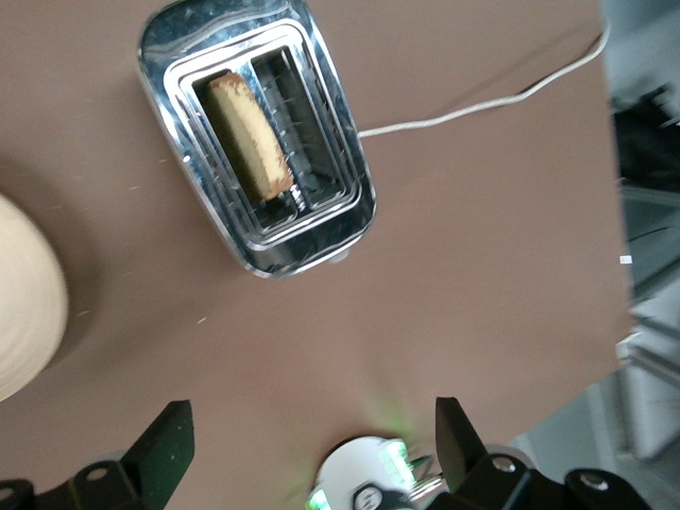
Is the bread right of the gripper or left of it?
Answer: Left.
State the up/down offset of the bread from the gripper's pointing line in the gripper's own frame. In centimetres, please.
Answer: 13.3 cm up.
